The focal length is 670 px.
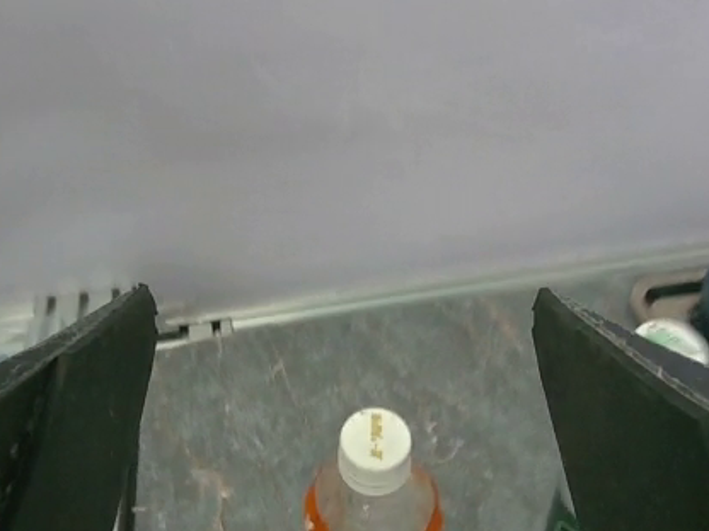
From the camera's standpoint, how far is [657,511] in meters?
0.094

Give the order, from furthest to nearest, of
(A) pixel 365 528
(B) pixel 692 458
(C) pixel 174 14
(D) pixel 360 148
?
(D) pixel 360 148 > (C) pixel 174 14 > (A) pixel 365 528 > (B) pixel 692 458

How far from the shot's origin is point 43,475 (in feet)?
0.318

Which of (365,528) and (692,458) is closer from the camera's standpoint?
(692,458)

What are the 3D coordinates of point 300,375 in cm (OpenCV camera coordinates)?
(-4.5, 9.2, 57.3)

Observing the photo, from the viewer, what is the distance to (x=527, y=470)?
1.675ft

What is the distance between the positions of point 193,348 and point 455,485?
9.92 inches

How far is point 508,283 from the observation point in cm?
65.7

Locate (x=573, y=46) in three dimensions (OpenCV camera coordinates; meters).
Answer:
(0.186, -0.186, 0.552)

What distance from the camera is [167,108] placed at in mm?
519

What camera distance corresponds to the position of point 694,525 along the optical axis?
8.4 centimetres

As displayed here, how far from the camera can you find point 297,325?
24.11 inches

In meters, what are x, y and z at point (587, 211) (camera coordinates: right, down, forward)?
(0.243, -0.057, 0.693)

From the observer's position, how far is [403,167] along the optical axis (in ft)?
1.988

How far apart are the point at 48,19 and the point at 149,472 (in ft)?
1.107

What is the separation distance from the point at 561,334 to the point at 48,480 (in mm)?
94

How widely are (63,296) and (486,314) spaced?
1.302 ft

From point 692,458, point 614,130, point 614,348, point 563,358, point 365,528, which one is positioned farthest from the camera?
point 614,130

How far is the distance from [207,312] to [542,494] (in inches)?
13.63

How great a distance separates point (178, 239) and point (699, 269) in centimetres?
50.8

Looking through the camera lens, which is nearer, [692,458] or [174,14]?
[692,458]

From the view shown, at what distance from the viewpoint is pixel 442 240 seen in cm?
68.0

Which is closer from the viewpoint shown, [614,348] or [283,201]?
[614,348]
